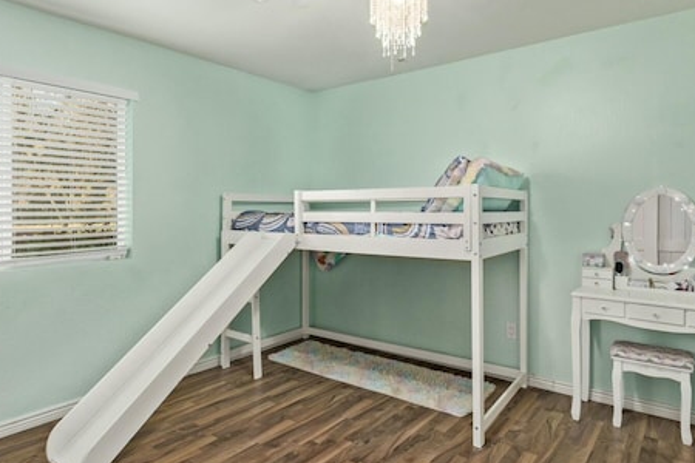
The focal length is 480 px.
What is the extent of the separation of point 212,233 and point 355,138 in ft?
5.17

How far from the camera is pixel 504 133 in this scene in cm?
358

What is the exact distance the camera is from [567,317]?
340 centimetres

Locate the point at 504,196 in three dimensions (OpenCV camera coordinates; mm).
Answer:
(934, -217, 3027)

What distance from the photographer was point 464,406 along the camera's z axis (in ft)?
10.3

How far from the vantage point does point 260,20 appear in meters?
2.81

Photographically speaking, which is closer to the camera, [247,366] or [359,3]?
[359,3]

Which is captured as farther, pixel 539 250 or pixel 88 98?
pixel 539 250

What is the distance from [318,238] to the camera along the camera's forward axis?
3168 mm

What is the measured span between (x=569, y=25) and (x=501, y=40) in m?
0.41

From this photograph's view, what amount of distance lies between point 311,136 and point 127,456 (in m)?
3.12

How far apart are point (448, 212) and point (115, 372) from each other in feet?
6.63

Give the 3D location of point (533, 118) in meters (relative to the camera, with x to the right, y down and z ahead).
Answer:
(1.27, -0.79, 3.46)

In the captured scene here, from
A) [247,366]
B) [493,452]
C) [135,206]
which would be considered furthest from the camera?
[247,366]

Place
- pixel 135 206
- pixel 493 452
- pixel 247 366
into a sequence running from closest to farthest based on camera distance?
pixel 493 452 < pixel 135 206 < pixel 247 366

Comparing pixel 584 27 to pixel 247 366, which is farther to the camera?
pixel 247 366

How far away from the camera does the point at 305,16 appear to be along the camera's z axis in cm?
276

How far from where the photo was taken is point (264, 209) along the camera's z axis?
4.12 m

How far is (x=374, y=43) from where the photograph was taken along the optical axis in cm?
328

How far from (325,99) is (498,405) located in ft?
9.68

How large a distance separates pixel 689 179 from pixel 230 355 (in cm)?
330

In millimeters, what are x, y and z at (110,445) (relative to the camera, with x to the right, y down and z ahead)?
(-1084, 972, 2153)

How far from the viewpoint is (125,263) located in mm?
3055
